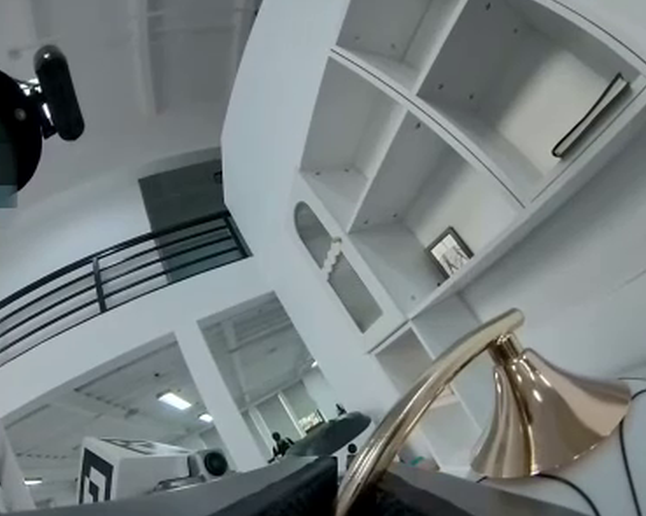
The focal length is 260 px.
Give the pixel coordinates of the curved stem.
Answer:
(368, 460)

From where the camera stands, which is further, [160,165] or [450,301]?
[160,165]

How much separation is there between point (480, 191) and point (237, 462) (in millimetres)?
2182

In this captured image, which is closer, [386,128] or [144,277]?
[386,128]

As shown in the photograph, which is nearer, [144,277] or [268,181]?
[268,181]

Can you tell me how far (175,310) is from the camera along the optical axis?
223.1 cm

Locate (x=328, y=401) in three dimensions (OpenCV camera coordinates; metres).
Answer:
(0.052, 2.163, 3.612)

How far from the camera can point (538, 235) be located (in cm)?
54.4

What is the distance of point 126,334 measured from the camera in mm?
1987

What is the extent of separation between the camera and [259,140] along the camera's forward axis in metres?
1.858

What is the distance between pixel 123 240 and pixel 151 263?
0.600 m

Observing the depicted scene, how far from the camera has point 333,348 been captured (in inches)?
67.79

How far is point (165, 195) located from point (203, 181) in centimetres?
60.3

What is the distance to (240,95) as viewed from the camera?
6.484 feet

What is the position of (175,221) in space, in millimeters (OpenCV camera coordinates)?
(-1961, -555, 3444)

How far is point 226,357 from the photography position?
344.2cm

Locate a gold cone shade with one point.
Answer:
(543,403)

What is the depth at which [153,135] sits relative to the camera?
3.599 meters

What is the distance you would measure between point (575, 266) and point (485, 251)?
27.9 centimetres
